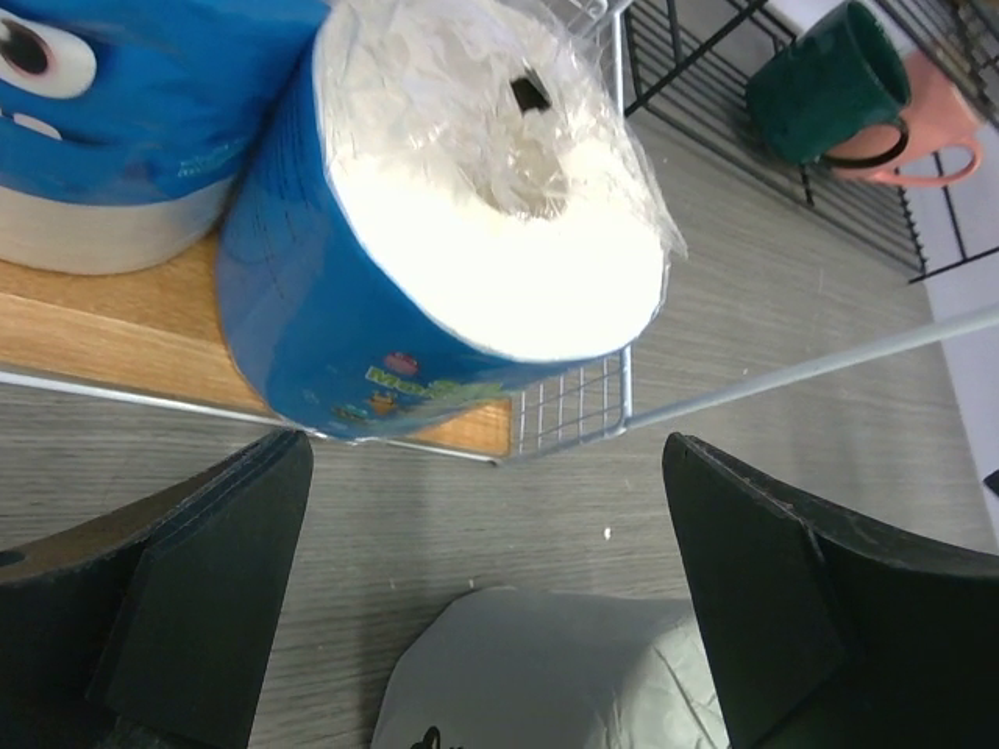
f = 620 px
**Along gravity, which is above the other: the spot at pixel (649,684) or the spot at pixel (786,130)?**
the spot at pixel (649,684)

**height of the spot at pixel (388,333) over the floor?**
approx. 9.6cm

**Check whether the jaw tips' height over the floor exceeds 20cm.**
no

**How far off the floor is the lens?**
approx. 21.9cm

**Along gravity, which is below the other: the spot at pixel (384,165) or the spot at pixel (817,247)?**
the spot at pixel (817,247)

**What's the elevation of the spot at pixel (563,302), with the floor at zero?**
approx. 11.5cm

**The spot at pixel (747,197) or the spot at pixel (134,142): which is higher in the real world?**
the spot at pixel (134,142)

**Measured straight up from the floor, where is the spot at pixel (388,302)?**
approx. 10.5cm

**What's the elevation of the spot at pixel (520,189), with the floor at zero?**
approx. 11.9cm

